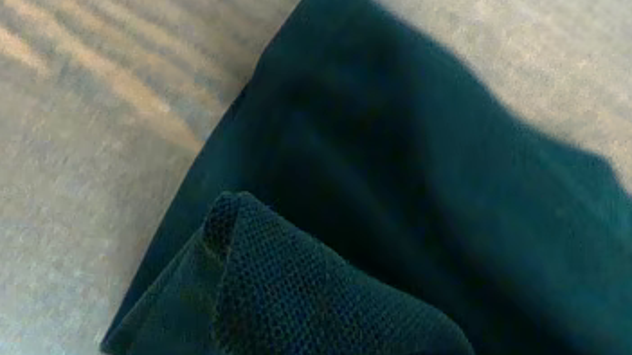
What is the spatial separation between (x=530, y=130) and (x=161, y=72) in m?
0.152

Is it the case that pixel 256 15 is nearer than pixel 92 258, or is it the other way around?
pixel 92 258

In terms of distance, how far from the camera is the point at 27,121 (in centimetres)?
18.6

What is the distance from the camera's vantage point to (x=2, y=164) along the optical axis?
0.594ft

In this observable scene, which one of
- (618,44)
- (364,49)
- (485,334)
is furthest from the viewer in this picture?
(618,44)

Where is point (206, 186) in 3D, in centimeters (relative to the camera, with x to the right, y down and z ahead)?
(-3.6, 0.3, 19.4)

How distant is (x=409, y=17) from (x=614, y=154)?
11.0cm

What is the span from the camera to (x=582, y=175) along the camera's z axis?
9.47 inches

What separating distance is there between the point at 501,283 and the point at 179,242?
10.7 cm

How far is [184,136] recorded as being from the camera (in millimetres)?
201

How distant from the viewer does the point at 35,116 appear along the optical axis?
188 mm

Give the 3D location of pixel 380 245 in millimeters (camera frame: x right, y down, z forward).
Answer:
(21, 22, 194)

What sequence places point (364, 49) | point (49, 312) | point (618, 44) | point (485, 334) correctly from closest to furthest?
point (49, 312)
point (485, 334)
point (364, 49)
point (618, 44)

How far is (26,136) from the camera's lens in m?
0.185

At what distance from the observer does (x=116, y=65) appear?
200mm

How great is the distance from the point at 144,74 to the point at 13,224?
0.064 m

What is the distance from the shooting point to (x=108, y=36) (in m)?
0.202

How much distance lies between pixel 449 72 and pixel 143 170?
0.119 m

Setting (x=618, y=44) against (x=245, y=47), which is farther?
(x=618, y=44)

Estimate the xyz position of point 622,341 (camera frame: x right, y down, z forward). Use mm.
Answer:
(104, 56, 201)

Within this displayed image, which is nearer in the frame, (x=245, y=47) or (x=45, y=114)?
(x=45, y=114)

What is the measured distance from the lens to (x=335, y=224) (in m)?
0.194
